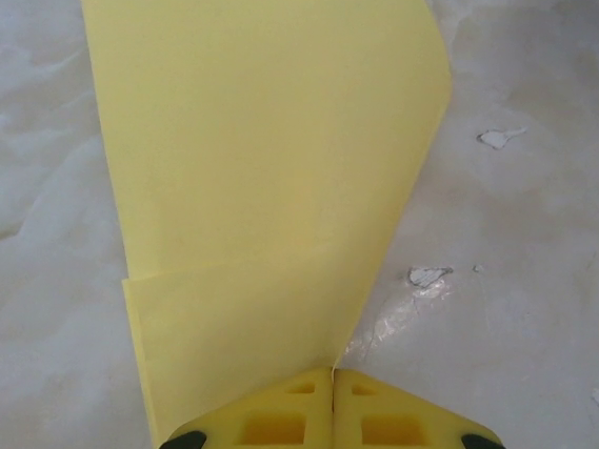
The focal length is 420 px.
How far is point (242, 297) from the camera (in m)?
0.102
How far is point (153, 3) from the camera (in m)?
0.128
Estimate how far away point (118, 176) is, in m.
0.110
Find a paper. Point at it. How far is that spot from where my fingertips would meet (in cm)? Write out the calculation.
Where the fingertips would meet: at (333, 391), depth ≈ 9.4 cm
Paper: at (272, 113), depth ≈ 11.9 cm
Forward = object depth − fingertip depth = 11.9 − 9.4 = 2.5 cm
Right of the fingertips ≈ -1.7 cm
Down from the fingertips ≈ -7.1 cm
Total distance = √(forward² + right² + down²) = √(2.5² + (-1.7)² + (-7.1)²) = 7.7 cm
